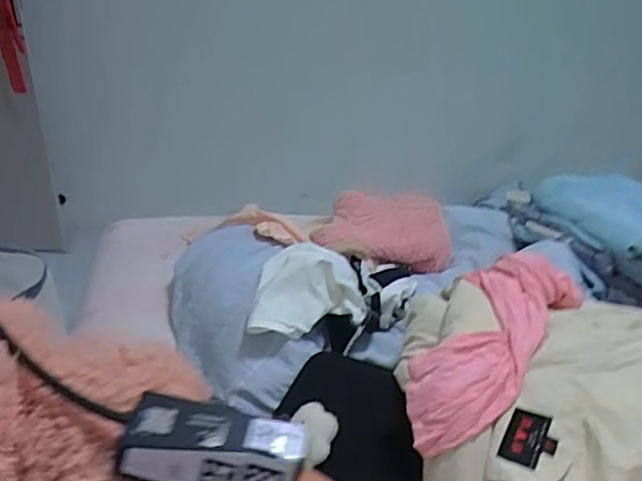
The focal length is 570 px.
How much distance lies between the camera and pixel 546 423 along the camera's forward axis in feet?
2.114

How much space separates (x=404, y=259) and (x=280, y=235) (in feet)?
0.892

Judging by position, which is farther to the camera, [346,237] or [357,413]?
[346,237]

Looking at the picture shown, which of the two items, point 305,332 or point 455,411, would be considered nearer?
point 455,411

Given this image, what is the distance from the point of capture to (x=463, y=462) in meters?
0.658

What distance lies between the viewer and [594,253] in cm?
120.7

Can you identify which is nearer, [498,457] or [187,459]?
[187,459]

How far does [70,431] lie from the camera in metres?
0.222

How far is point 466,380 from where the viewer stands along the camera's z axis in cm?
68.6

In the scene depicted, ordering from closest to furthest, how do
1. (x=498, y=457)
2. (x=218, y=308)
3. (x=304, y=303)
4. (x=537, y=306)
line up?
(x=498, y=457)
(x=537, y=306)
(x=304, y=303)
(x=218, y=308)

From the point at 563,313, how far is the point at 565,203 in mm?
656

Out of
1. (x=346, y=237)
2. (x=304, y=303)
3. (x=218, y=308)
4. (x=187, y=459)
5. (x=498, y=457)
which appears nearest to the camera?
(x=187, y=459)

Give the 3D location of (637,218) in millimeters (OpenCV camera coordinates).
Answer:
(687, -48, 1226)

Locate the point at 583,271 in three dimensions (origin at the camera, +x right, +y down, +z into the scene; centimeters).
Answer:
(56.1, 6.6, 120.7)

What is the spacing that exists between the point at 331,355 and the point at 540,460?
1.256ft

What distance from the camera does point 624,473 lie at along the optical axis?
0.605 meters

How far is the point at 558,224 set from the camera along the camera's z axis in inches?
52.56

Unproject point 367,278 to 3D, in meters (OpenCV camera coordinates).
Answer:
(0.089, 0.072, 1.071)

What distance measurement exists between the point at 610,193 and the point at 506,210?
0.921ft

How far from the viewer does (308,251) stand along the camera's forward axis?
1.034 meters

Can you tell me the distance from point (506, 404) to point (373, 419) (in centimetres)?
21.6

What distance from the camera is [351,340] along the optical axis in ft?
3.167
